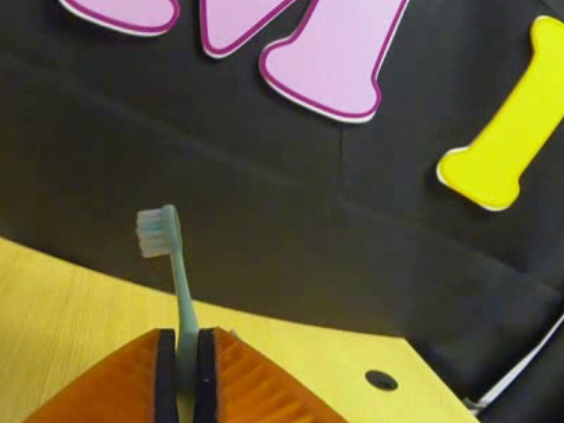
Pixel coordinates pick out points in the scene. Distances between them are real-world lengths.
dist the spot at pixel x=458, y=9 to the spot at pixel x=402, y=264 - 0.395 m
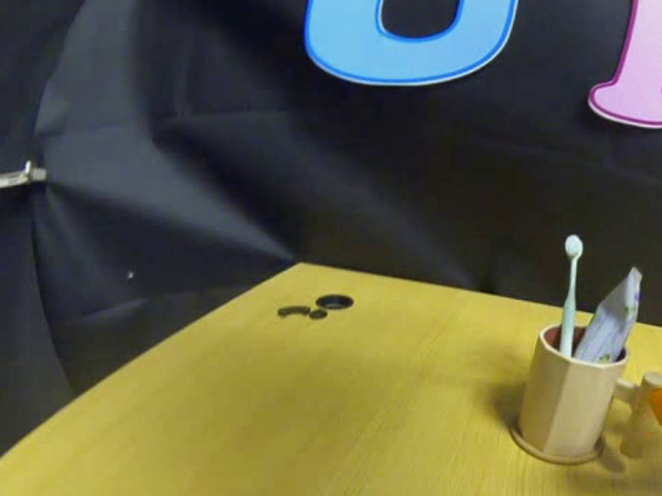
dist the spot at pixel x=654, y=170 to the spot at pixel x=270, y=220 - 0.582 m
